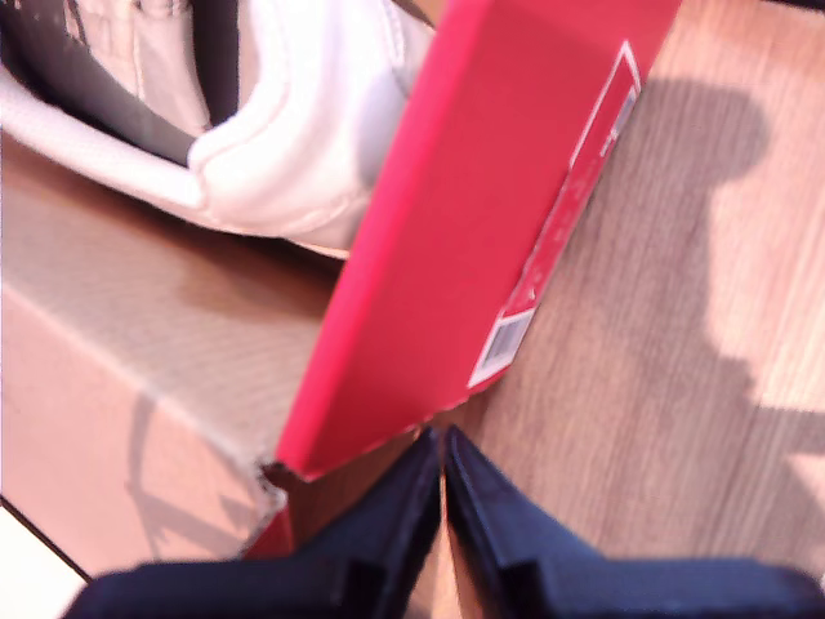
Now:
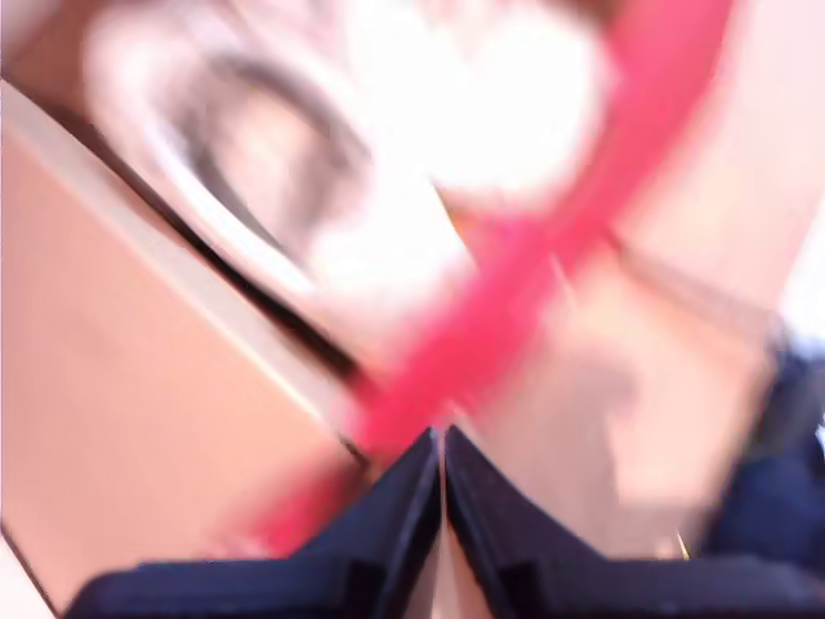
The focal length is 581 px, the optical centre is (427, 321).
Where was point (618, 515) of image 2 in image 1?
[785, 417]
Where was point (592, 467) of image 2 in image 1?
[733, 357]
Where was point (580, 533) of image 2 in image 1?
[732, 450]
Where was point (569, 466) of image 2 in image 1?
[697, 362]
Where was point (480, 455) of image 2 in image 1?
on the gripper
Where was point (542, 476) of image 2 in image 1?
[659, 383]
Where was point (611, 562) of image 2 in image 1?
on the gripper
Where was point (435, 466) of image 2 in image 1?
on the gripper
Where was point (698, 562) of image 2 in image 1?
on the gripper
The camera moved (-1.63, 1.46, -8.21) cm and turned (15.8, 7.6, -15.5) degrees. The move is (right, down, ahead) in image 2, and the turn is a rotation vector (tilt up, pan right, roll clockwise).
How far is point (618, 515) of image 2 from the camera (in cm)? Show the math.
Match in image 1: (785, 417)
Lens distortion: small
With the camera's turn undone = (785, 417) rotated by (-15.8, -7.6, 15.5) degrees = (658, 669)
Disparity in y = 669 − 515 = 154 px
Pixels from centre = 669 − 321 = 348 px
Depth = (focal length × move down − pixels from centre × move ahead) ÷ disparity = (581 × 1.46 − 348 × (-8.21)) ÷ 154 = (848.26 − (-2857.08)) ÷ 154 = 3705.34 ÷ 154 = 24.1 cm
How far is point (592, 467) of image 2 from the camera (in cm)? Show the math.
Match in image 1: (733, 357)
Lens distortion: small
With the camera's turn undone = (733, 357) rotated by (-15.8, -7.6, 15.5) degrees = (617, 590)
Disparity in y = 590 − 467 = 123 px
Pixels from centre = 590 − 321 = 269 px
Depth = (focal length × move down − pixels from centre × move ahead) ÷ disparity = (581 × 1.46 − 269 × (-8.21)) ÷ 123 = (848.26 − (-2208.49)) ÷ 123 = 3056.75 ÷ 123 = 24.9 cm
